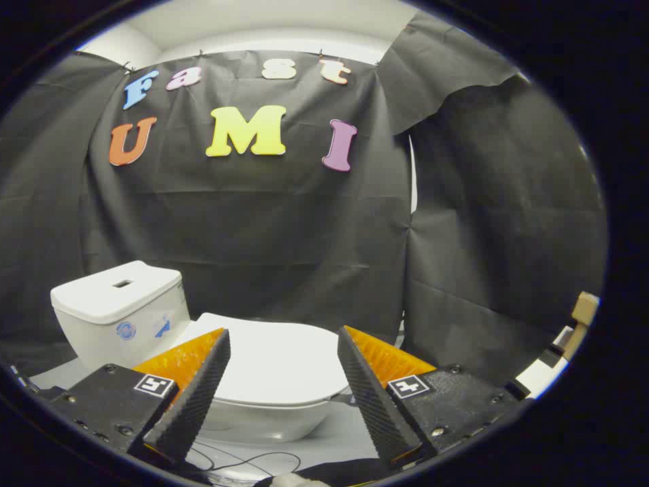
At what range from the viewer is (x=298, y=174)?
995 mm

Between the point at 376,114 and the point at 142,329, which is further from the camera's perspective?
the point at 376,114

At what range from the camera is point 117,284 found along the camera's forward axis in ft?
1.063

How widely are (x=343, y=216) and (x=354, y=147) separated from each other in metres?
0.417

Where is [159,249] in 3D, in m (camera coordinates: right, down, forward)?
(-0.873, 0.033, 0.924)

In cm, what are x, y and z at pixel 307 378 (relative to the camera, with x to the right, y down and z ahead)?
(-2.2, 31.8, 36.6)

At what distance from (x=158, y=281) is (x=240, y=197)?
0.650m

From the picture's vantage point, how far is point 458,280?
0.691 metres

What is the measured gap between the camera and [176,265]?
0.967m

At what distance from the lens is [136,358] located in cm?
23.4

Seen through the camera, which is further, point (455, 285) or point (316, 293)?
point (316, 293)

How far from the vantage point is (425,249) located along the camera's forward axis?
2.991 feet

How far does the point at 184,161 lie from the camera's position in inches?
33.31

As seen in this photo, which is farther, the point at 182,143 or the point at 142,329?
the point at 182,143

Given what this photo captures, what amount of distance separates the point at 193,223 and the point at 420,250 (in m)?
1.108

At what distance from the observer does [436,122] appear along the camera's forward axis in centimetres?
69.1

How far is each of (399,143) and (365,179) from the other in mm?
289
